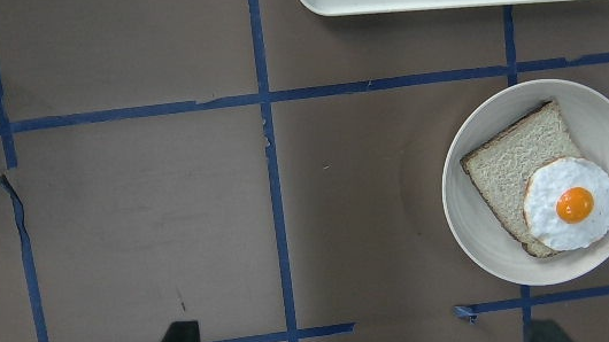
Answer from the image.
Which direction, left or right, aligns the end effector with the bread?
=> right
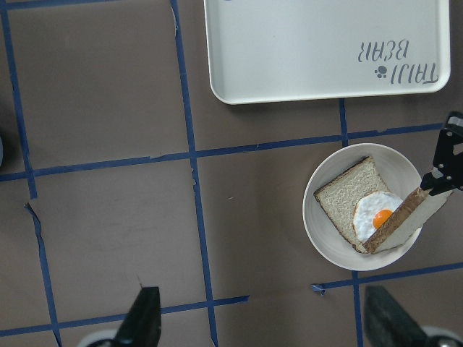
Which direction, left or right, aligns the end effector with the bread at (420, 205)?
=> right
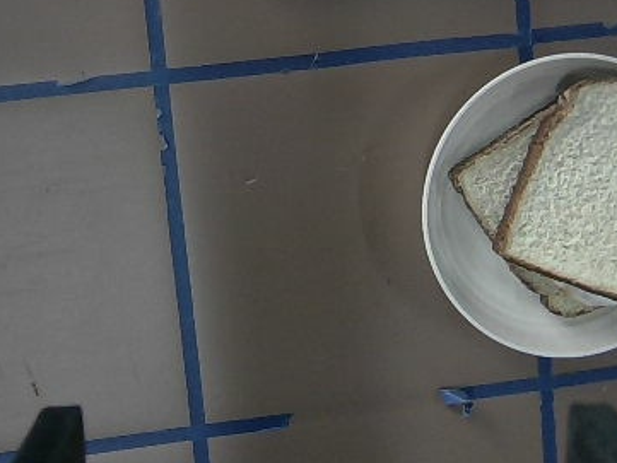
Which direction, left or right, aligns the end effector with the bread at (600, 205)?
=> right
